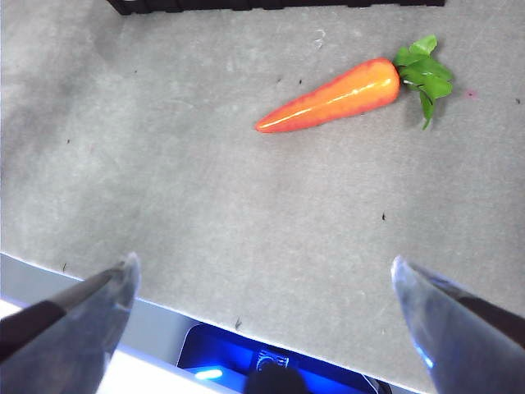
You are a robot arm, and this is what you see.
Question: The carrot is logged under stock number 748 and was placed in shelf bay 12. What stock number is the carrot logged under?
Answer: The carrot is logged under stock number 748.

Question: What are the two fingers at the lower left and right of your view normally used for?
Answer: They are normally used for gripping and holding objects.

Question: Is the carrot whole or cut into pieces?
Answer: The carrot is whole, with its green leaves still attached.

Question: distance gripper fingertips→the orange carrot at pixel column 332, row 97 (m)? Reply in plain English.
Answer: Distance from the fingertips to the orange carrot at pixel column 332, row 97: 0.241 metres.

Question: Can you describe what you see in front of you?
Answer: I see a glossy orange carrot with green leaves lying on a worn grey surface. The edge of something black is at the top, and blurry gripper fingers reach in from the lower left and right. Below the edge of the surface there is something dark lit with blue light.

